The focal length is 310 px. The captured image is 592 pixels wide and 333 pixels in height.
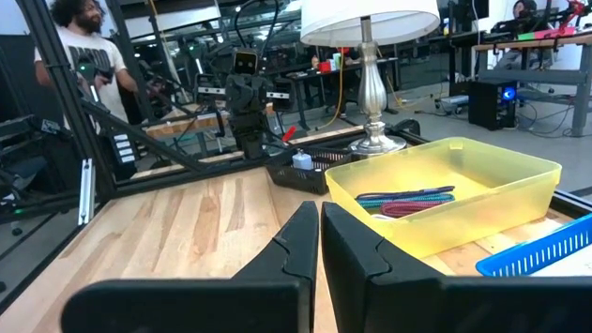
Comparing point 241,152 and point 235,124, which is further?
point 241,152

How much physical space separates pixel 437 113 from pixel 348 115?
1.423 meters

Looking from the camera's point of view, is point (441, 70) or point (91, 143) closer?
point (91, 143)

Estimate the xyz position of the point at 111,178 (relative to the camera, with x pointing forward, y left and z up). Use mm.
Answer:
(724, 444, -29)

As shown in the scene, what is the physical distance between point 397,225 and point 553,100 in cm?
384.9

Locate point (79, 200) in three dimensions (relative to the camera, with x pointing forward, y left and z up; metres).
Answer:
(0.705, 0.509, -0.079)

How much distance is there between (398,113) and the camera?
4.906m

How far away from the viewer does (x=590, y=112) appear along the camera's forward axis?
2.906m

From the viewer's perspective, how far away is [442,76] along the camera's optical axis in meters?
5.166

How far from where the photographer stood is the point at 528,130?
3120mm

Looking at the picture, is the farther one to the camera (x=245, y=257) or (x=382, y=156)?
(x=382, y=156)

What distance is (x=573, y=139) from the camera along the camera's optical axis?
2.740 meters

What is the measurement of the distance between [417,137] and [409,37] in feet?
0.761

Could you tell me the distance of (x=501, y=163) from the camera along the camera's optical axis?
1.480 ft

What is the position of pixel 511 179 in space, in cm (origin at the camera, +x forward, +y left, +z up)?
(43.4, -30.7, -1.9)

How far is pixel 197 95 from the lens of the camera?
22.27 inches

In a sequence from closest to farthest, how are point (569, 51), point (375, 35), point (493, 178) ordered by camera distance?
point (493, 178)
point (375, 35)
point (569, 51)

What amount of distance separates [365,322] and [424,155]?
518 mm

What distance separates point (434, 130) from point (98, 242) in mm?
3809

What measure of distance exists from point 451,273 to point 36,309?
51.6 cm

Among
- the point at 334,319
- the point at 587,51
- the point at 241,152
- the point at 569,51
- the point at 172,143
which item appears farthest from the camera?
the point at 569,51

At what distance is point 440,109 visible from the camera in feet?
14.736

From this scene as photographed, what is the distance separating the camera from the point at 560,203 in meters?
0.395
